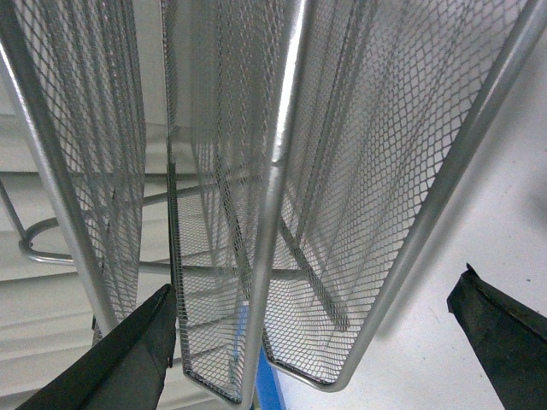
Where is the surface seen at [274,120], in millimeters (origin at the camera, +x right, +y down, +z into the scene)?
(0, -22, 85)

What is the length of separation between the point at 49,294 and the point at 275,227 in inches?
21.66

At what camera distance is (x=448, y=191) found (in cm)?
10.5

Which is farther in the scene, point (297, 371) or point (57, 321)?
point (57, 321)

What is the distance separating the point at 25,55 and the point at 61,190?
33 mm

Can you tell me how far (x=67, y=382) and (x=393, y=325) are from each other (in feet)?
0.60

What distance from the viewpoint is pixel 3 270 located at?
1.503 ft

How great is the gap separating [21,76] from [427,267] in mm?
175

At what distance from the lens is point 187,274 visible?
255 mm

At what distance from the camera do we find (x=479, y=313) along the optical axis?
9.0cm

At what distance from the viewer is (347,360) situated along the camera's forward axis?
17.4 centimetres

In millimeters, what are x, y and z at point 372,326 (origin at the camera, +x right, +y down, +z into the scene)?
(43, 52, 149)

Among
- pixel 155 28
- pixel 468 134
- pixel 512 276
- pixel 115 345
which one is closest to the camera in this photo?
pixel 115 345

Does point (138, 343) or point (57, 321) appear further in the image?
point (57, 321)

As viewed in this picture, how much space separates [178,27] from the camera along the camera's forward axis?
0.34 m

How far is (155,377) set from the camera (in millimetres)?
86

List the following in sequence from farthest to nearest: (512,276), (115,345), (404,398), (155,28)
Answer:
(155,28)
(404,398)
(512,276)
(115,345)

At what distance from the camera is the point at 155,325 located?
8.3cm

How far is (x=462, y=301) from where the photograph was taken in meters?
0.10

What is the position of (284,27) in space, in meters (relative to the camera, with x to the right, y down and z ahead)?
(0.002, -0.041, 0.076)

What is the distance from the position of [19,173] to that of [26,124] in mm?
392

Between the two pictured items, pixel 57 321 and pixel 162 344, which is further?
pixel 57 321
